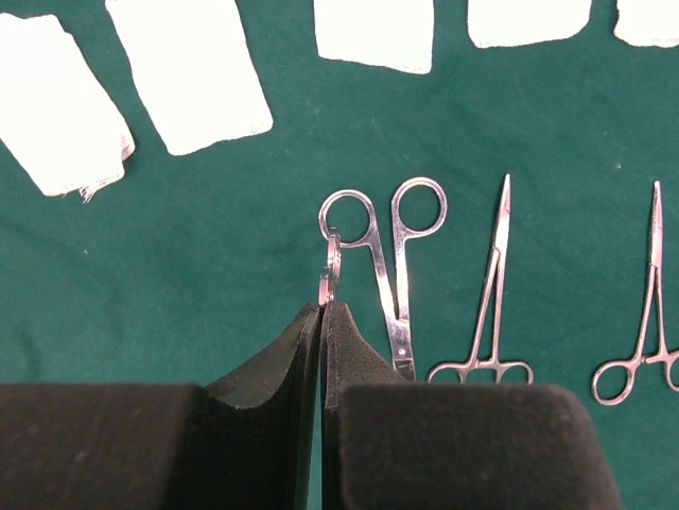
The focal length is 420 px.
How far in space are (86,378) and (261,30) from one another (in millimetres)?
193

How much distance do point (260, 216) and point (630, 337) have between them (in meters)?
0.210

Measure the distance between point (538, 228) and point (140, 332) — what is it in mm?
207

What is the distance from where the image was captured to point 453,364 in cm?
22.5

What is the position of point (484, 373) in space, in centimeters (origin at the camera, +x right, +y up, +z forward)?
(7.8, -6.2, 22.9)

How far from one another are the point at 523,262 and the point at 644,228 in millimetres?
63

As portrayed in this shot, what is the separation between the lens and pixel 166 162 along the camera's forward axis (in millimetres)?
186

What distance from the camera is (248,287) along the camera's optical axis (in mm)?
207

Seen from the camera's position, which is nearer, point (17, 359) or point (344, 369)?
point (344, 369)

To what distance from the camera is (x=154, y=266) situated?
0.201m

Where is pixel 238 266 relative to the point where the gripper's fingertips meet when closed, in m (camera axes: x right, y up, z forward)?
(-0.044, 0.016, 0.054)

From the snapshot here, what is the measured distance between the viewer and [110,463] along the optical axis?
1.15 inches

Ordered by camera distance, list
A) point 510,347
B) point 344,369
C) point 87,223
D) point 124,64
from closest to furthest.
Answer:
point 344,369 → point 124,64 → point 87,223 → point 510,347

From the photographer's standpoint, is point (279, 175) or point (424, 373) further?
point (424, 373)

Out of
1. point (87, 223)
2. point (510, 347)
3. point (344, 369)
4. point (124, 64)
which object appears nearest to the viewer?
point (344, 369)

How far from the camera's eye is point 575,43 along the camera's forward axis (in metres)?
0.179

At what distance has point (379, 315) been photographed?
0.215 meters

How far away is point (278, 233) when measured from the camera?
0.653 feet

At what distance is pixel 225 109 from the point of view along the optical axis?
0.591 ft

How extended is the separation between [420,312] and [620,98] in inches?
5.34

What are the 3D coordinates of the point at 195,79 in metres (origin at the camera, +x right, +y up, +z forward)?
(-0.063, 0.077, 0.175)

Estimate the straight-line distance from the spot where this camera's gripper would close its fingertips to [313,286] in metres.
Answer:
0.060

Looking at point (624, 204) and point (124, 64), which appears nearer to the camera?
point (124, 64)

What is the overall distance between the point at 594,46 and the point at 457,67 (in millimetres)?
61

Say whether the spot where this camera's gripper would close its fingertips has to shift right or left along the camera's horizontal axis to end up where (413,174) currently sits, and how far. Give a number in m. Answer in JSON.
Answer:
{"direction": "right", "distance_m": 0.040}

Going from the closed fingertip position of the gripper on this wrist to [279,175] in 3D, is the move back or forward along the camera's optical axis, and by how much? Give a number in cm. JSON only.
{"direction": "forward", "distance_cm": 4.1}

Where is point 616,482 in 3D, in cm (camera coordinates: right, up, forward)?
(17.2, -14.0, 25.9)
